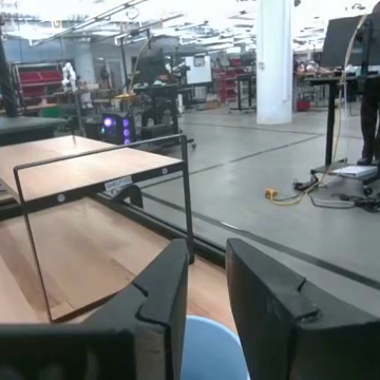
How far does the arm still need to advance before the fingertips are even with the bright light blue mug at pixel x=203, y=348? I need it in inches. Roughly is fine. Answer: ~3 in
